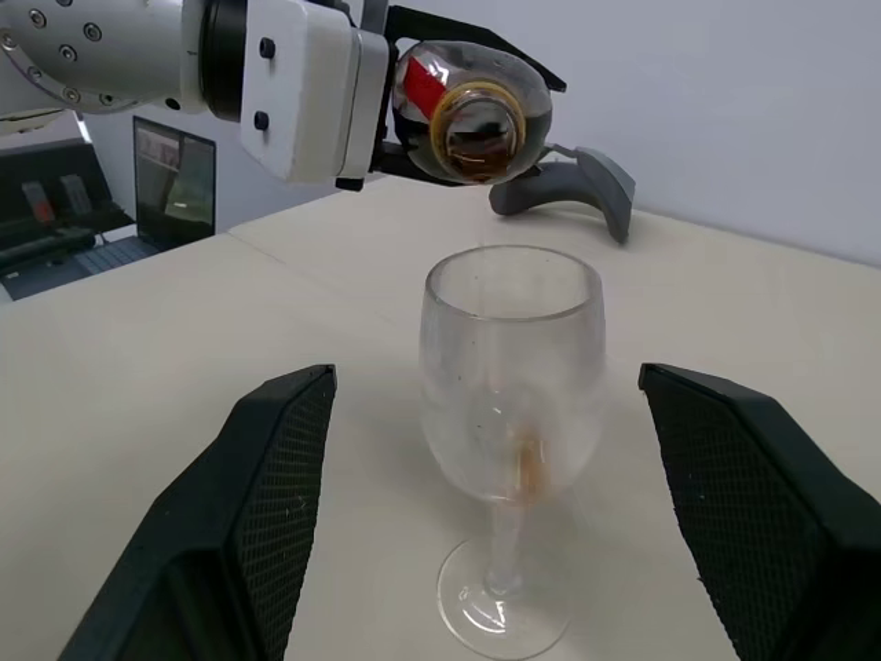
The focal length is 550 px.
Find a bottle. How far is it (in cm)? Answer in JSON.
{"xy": [472, 109], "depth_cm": 15.1}
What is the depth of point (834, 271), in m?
0.485
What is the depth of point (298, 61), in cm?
15.4
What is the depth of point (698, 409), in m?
0.082
